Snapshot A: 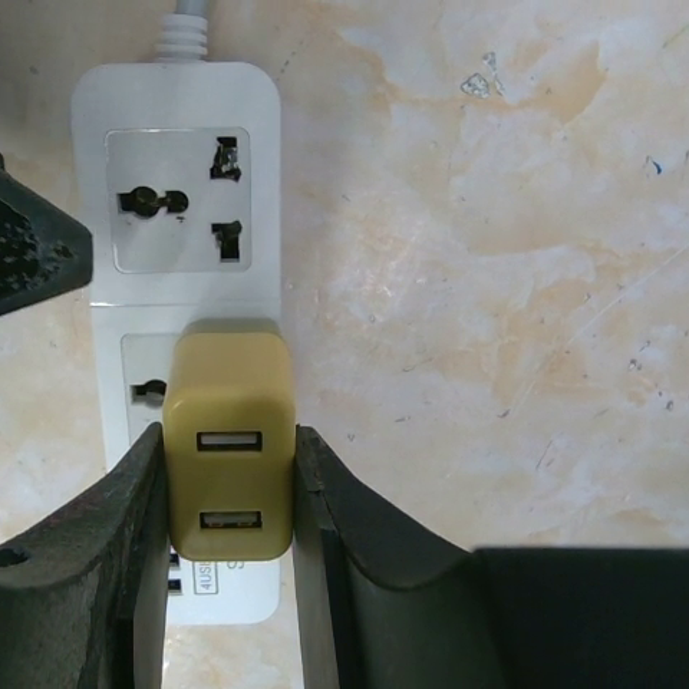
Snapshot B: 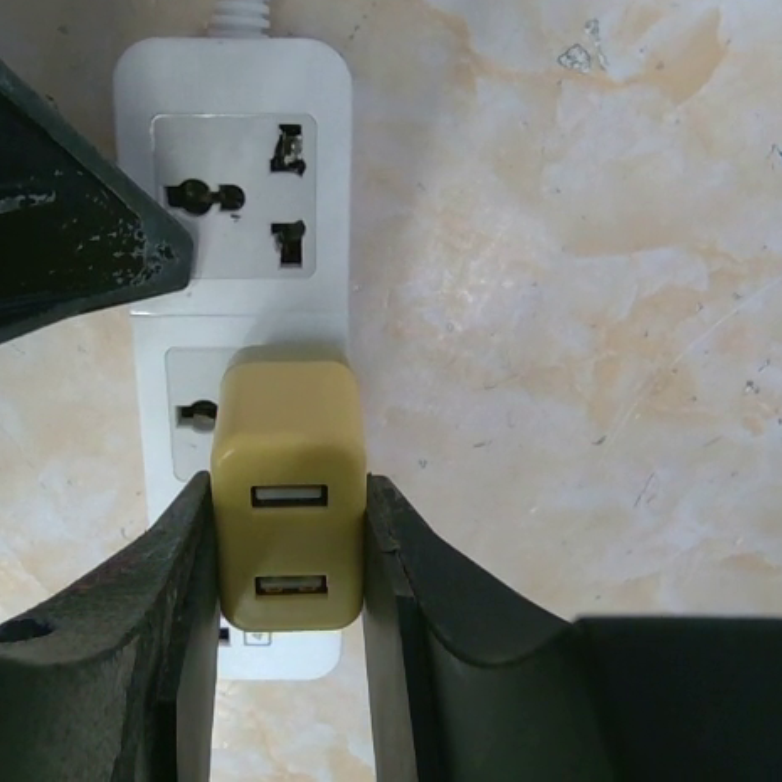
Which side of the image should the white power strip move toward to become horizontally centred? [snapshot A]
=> right
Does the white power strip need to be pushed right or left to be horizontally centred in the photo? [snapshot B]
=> right
